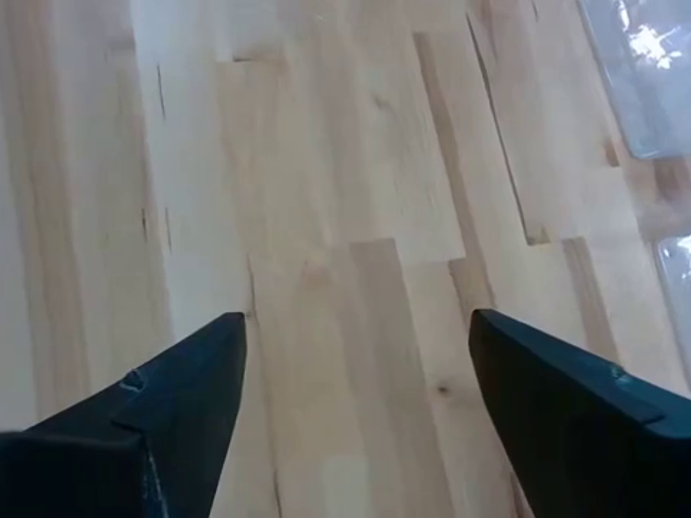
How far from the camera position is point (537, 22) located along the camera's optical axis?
34.2 cm

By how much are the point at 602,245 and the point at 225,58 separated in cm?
27.1

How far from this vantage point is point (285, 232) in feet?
0.89

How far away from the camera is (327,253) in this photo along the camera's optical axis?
0.27 meters

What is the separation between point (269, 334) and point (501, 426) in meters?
0.17

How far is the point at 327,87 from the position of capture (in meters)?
0.29

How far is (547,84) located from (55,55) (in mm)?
317

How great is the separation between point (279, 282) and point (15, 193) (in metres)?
0.15

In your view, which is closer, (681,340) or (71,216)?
(71,216)

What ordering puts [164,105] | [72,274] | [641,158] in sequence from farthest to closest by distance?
[641,158] → [164,105] → [72,274]

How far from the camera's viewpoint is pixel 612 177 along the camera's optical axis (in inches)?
12.99

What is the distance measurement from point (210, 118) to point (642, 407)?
0.26m

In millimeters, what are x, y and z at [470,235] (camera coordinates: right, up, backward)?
(77, 15, -297)

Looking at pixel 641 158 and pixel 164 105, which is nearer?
pixel 164 105

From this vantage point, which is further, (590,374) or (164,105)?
(164,105)

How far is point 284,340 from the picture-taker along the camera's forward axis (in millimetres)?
259

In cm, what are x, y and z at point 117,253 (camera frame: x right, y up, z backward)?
(-12.3, 0.3, -24.7)

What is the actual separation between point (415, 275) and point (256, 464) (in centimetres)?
13.7

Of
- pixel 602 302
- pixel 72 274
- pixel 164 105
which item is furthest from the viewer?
pixel 602 302

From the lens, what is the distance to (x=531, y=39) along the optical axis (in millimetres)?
337

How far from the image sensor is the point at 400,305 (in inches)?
10.95

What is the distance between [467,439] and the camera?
27.2 cm

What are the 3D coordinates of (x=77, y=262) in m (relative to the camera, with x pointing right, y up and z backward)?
(-0.143, -0.002, -0.242)

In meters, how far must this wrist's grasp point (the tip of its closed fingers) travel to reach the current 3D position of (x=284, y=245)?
0.17

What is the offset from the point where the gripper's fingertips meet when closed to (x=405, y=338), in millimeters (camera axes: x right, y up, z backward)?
(29, -28, -165)

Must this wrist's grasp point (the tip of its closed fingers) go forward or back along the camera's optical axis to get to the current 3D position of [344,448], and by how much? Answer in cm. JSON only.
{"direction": "forward", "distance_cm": 14.6}

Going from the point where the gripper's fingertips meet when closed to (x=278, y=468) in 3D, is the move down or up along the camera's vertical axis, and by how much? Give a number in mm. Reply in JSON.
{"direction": "down", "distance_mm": 93}
